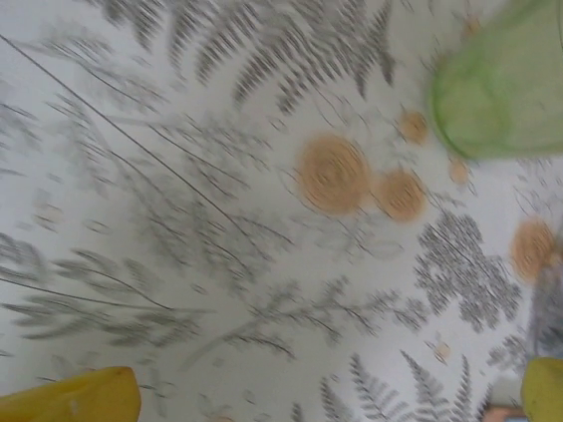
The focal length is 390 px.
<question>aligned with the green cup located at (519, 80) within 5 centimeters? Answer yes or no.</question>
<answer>No</answer>
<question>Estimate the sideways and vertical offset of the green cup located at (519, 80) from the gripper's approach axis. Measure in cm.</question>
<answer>7.8 centimeters right, 6.2 centimeters up</answer>
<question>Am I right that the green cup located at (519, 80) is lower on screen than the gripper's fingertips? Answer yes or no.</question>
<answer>No</answer>
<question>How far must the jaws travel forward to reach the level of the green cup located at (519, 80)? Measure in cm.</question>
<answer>9.9 centimeters</answer>
